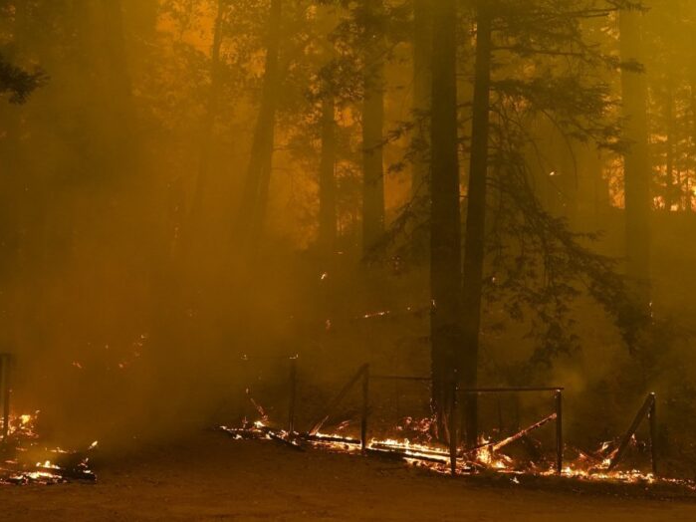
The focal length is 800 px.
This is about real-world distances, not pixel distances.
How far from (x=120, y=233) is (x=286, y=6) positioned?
978cm

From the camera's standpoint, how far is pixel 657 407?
56.8 feet

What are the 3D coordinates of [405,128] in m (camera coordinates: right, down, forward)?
(1.09, -2.51, 15.15)

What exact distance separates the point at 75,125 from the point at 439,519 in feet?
48.7

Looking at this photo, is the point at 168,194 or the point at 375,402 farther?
the point at 168,194

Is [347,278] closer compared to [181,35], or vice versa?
[347,278]

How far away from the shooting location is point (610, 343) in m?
20.0

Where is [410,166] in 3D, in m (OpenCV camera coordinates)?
(2.33, -3.49, 29.76)

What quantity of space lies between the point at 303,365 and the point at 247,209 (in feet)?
18.7

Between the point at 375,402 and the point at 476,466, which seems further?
the point at 375,402

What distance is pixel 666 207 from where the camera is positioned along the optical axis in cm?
3851

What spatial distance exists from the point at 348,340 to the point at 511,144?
22.6 ft

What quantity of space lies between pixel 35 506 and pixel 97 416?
891cm

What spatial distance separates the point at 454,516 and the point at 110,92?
14.1 metres

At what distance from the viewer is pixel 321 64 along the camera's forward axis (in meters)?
26.2

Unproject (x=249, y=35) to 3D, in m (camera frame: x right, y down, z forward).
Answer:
(-3.26, -7.46, 26.59)

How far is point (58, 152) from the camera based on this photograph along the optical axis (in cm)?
2019

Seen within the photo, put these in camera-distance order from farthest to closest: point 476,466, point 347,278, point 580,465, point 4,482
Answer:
point 347,278
point 580,465
point 476,466
point 4,482

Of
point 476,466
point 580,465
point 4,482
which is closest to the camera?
point 4,482

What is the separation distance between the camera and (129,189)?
2037cm

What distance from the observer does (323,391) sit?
57.1ft

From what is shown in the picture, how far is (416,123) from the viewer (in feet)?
50.5

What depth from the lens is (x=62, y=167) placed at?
2018cm
